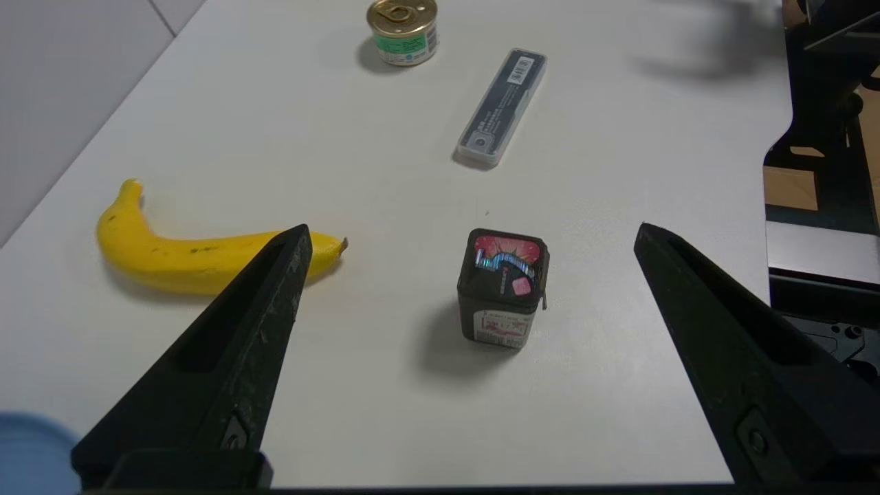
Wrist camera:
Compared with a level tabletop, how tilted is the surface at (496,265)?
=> 2 deg
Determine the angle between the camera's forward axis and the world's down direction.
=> 29 deg
